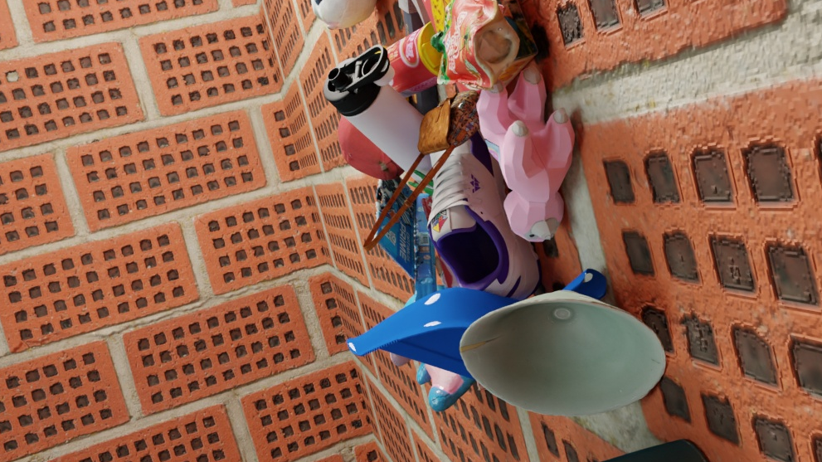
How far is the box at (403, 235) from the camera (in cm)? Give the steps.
Opposite edges: (384, 180), (414, 301)
Physical size: about 18.2 cm
Size in the image = sqrt((414 - 384)^2 + (301 - 180)^2) = 125 px
Focal length: about 760 px
Depth = focal length * physical size / size in the image = 760 * 18.2 / 125 = 110.7 cm
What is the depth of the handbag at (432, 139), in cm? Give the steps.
Opposite edges: (477, 113), (363, 245)
Physical size: about 17.7 cm
Size in the image = sqrt((477 - 363)^2 + (245 - 113)^2) = 174 px
Depth = focal length * physical size / size in the image = 760 * 17.7 / 174 = 77.3 cm
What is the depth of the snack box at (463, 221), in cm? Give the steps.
Opposite edges: (448, 211), (444, 391)
Physical size: about 25.2 cm
Size in the image = sqrt((448 - 444)^2 + (391 - 211)^2) = 180 px
Depth = focal length * physical size / size in the image = 760 * 25.2 / 180 = 106.4 cm
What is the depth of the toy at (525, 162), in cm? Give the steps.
Opposite edges: (503, 89), (549, 240)
Physical size: about 15.1 cm
Size in the image = sqrt((549 - 503)^2 + (240 - 89)^2) = 158 px
Depth = focal length * physical size / size in the image = 760 * 15.1 / 158 = 72.6 cm
